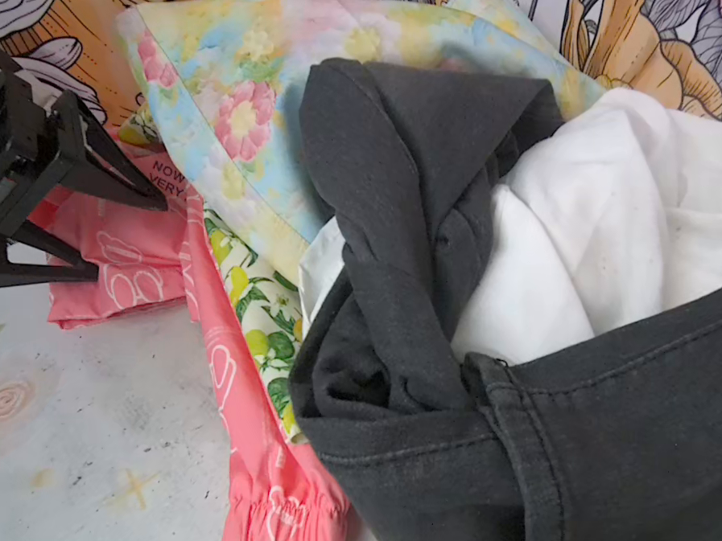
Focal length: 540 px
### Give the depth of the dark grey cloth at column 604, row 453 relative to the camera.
192 millimeters

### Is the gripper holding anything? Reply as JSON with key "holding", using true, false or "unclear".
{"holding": "unclear"}

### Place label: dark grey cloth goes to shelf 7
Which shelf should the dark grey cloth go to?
shelf 7

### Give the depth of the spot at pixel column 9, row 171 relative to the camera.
369 millimeters

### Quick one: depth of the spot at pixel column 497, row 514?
187 millimeters

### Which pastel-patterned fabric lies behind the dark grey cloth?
the floral one

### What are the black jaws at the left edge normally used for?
gripping objects

